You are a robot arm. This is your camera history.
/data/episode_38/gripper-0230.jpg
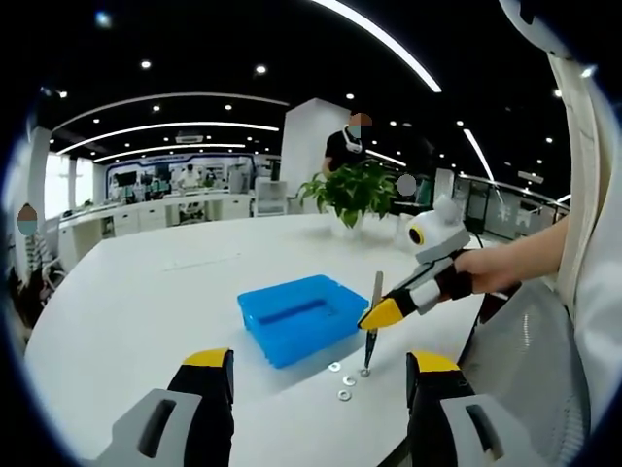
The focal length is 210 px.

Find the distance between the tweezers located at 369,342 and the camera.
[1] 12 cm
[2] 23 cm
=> [2] 23 cm
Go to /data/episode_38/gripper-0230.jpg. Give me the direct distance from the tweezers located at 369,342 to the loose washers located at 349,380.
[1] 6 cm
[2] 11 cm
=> [1] 6 cm
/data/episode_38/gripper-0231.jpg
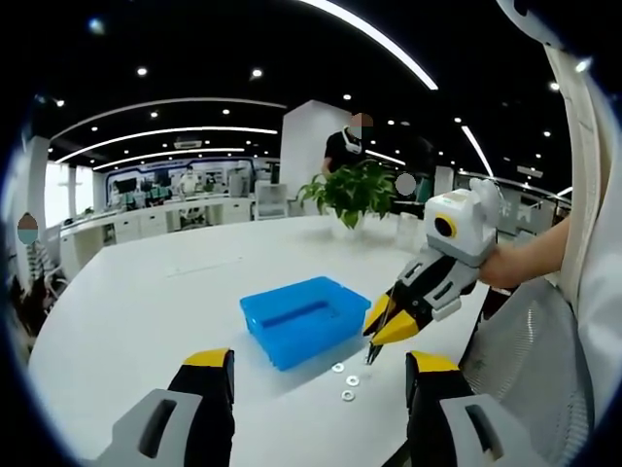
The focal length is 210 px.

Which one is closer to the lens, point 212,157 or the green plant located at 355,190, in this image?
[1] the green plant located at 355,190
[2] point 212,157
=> [1] the green plant located at 355,190
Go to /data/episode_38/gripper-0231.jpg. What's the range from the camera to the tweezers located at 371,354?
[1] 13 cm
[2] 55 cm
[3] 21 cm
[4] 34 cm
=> [3] 21 cm
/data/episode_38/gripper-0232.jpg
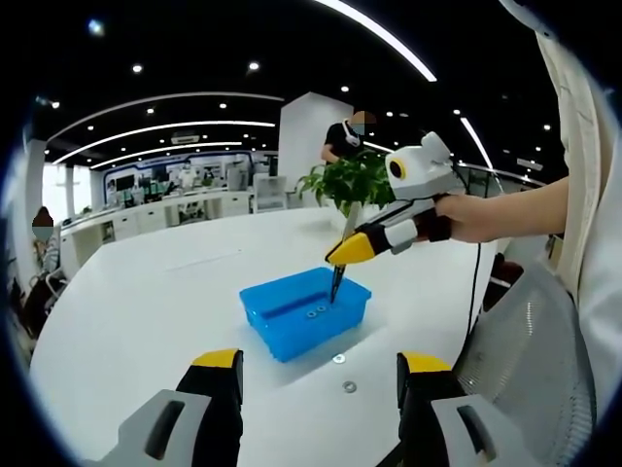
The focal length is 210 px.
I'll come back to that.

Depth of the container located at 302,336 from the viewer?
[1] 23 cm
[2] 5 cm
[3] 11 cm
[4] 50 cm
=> [1] 23 cm
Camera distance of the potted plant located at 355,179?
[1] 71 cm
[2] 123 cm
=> [1] 71 cm
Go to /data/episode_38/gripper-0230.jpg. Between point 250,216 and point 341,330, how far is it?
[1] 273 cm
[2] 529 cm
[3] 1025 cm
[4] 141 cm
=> [1] 273 cm
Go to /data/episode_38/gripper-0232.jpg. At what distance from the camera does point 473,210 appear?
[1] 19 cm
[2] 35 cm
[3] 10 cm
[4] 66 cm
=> [1] 19 cm
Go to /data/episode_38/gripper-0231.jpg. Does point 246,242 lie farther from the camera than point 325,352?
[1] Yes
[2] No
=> [1] Yes
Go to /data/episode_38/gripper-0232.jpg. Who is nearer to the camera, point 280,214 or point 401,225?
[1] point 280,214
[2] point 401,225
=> [2] point 401,225
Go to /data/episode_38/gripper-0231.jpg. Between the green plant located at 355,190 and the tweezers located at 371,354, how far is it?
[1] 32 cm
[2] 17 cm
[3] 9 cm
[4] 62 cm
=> [4] 62 cm
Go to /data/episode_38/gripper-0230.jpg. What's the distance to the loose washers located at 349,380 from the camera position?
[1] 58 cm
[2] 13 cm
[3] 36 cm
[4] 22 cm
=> [4] 22 cm
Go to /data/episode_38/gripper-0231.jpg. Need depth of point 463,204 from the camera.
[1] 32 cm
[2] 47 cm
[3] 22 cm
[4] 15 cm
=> [4] 15 cm
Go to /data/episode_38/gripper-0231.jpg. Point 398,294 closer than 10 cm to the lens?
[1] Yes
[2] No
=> [2] No
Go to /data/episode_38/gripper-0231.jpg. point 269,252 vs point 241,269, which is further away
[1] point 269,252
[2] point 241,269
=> [1] point 269,252
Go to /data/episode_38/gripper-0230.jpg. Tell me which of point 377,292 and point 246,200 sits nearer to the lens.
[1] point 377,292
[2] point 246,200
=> [1] point 377,292
